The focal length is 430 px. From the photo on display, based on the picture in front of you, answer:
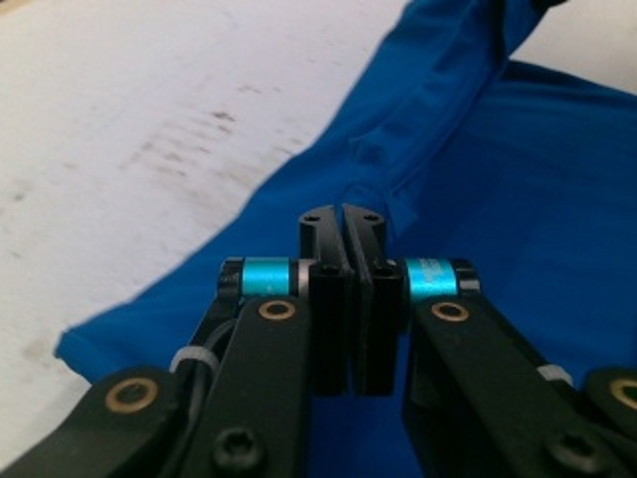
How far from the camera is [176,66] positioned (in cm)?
31.5

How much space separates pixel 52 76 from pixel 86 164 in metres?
0.11

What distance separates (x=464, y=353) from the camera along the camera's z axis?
2.55 inches

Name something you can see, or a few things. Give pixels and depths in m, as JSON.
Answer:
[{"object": "blue cloth", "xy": [526, 180], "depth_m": 0.238}]

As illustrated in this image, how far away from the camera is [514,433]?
0.05 meters

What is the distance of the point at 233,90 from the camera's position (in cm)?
29.5

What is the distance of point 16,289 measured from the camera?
0.20 metres

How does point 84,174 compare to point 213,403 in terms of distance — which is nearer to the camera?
point 213,403

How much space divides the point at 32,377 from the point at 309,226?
0.14 m

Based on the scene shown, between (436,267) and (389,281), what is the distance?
0.01 metres

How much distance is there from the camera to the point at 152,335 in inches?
6.66

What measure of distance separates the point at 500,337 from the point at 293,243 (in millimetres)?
143

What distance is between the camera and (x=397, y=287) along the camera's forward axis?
84mm

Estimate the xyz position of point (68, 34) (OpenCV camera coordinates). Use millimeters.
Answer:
(-208, -170, 348)

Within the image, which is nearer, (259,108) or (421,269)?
(421,269)

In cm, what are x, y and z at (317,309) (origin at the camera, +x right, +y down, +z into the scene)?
(0.0, 1.4, 8.6)

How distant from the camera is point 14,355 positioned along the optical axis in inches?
6.90

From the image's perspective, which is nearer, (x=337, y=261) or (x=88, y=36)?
(x=337, y=261)
